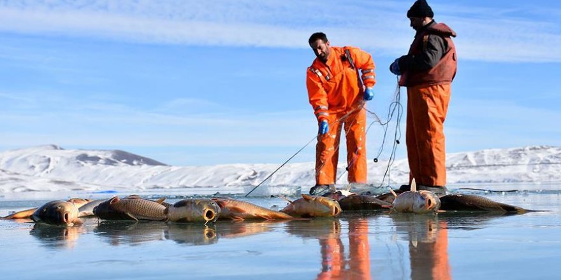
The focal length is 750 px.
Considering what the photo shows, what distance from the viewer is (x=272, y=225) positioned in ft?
18.0

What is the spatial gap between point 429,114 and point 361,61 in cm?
297

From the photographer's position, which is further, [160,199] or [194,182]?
[194,182]

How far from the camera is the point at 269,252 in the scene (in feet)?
11.7

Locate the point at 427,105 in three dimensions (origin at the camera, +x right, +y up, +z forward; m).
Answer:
(1.72, 0.40, 8.80)

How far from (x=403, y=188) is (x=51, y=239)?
222 inches

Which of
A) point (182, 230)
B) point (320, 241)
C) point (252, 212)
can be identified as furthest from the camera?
point (252, 212)

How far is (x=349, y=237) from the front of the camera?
4199 millimetres

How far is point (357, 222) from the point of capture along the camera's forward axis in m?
5.69

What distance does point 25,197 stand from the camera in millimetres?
21672

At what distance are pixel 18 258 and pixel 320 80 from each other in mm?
8032

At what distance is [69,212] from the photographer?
20.4 feet

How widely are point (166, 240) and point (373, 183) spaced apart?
894cm

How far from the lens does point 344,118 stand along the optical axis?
11617 millimetres

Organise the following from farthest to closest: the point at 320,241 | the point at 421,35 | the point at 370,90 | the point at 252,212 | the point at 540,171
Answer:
the point at 540,171
the point at 370,90
the point at 421,35
the point at 252,212
the point at 320,241

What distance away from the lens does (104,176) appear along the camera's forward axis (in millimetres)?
51000

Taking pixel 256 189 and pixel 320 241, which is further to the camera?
pixel 256 189

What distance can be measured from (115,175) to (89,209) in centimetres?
4421

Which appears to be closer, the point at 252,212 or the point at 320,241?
the point at 320,241

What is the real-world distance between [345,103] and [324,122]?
529 mm

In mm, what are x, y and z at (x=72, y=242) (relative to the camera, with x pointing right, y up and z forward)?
(-1262, -620, 4543)

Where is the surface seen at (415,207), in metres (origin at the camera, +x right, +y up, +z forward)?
(1.18, -0.59, 6.52)

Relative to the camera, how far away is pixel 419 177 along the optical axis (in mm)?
9203
